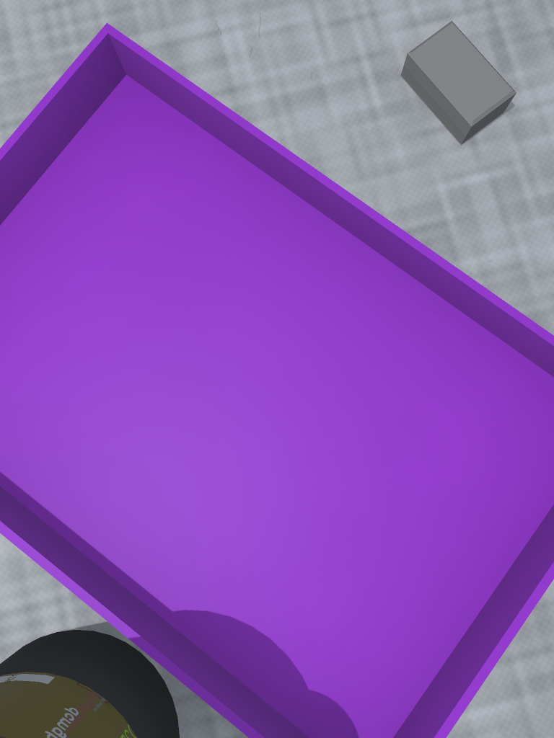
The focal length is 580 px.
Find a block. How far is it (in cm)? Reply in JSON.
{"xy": [456, 82], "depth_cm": 22.1}
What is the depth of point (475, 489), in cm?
21.5
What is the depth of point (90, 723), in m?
0.16
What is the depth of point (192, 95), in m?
0.21
